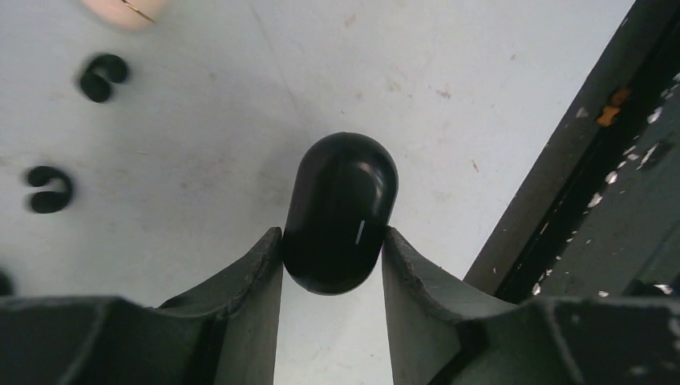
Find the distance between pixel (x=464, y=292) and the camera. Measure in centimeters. Roughly 8.2 centimeters.
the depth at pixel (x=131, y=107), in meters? I'd say 0.185 meters.
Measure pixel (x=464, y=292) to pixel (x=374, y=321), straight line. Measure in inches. Best guess: 4.9 inches.
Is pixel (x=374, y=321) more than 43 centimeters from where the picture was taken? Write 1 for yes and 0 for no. 0
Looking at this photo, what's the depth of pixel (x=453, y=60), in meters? Close to 0.167 meters.
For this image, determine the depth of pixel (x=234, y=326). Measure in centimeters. About 7.3 centimeters from the camera.
